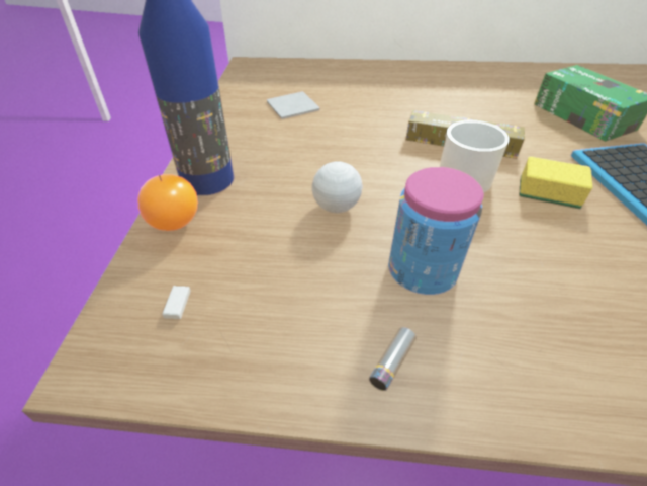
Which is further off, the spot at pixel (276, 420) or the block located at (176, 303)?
The block located at (176, 303).
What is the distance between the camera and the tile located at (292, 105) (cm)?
85.7 centimetres.
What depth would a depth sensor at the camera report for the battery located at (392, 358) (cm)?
42.9 centimetres.
